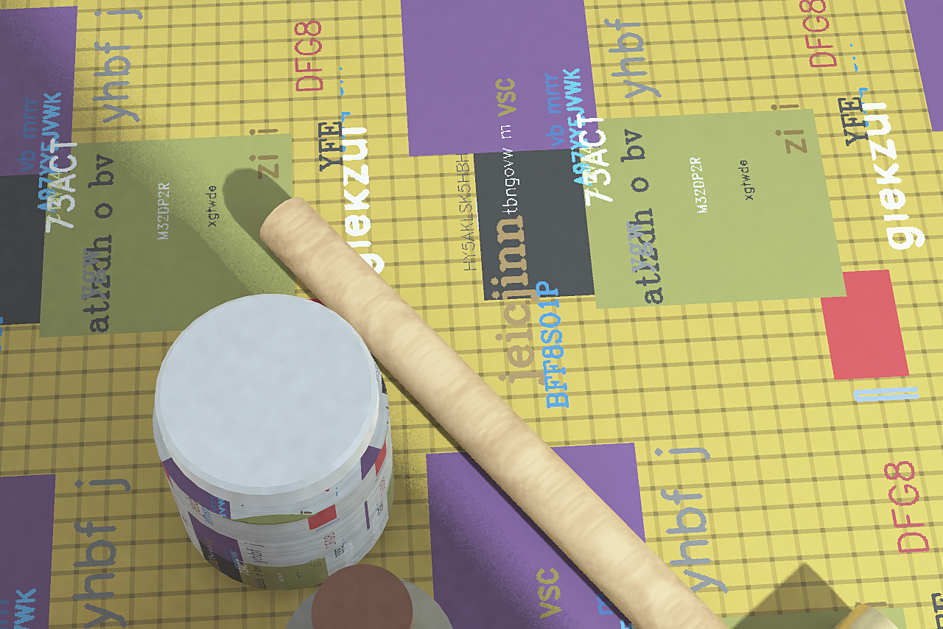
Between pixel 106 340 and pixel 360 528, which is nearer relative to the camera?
pixel 360 528

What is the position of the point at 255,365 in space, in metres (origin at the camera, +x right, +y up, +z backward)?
(-0.076, -0.018, -0.636)

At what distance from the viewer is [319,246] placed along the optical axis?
74.0 centimetres

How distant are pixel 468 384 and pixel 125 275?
0.158m

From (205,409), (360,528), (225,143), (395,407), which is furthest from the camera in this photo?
(225,143)

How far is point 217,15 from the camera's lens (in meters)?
0.825

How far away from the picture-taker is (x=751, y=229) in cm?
77.5

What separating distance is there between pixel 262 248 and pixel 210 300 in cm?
3.2

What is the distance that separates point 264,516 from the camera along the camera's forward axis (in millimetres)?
629

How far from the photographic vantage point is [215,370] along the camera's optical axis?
0.635 meters

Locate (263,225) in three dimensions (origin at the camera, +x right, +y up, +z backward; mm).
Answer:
(-86, 37, -751)

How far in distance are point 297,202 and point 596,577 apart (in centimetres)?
20.0

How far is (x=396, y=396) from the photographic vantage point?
737 millimetres

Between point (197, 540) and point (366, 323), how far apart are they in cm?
11.1

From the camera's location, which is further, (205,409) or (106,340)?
(106,340)

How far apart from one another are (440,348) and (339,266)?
5.5 centimetres

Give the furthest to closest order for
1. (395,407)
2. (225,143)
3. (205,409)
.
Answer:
(225,143)
(395,407)
(205,409)

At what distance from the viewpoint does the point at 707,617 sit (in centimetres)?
67.0

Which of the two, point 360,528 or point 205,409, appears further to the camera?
point 360,528

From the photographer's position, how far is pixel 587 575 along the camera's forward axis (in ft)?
2.258

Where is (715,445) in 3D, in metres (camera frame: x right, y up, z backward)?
(0.098, -0.052, -0.729)

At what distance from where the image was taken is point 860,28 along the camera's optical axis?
2.708 feet

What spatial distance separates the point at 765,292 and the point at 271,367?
0.232 m
